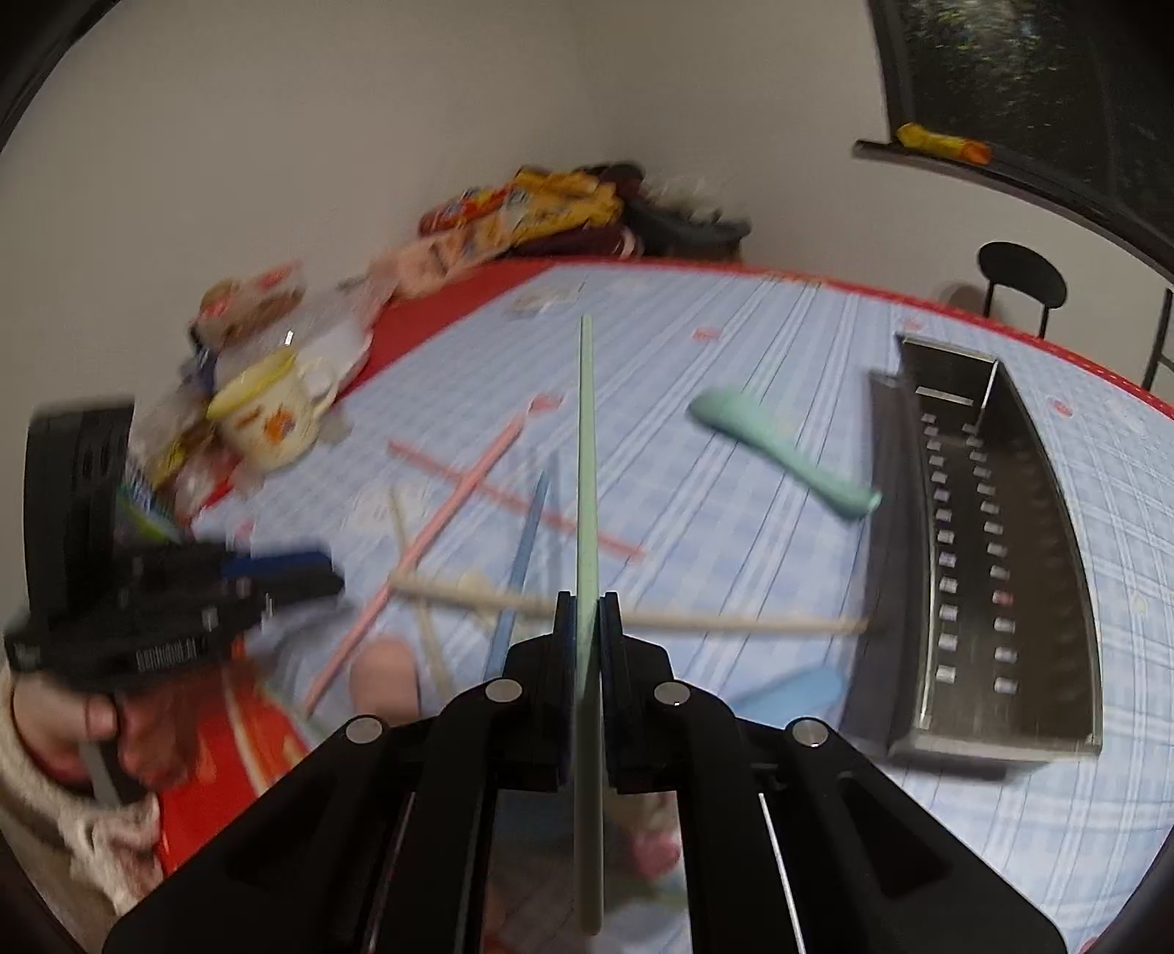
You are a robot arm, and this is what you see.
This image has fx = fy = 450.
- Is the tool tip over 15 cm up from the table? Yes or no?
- No
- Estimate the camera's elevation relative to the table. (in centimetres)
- Around 17 cm
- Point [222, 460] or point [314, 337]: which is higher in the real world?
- Point [314, 337]
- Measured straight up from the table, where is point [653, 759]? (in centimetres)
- Around 9 cm
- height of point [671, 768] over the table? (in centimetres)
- Around 9 cm
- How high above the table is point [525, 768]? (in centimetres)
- Around 9 cm
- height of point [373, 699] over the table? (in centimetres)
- Around 2 cm
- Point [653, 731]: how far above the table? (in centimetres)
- Around 9 cm
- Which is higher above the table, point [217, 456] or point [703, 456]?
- Point [217, 456]
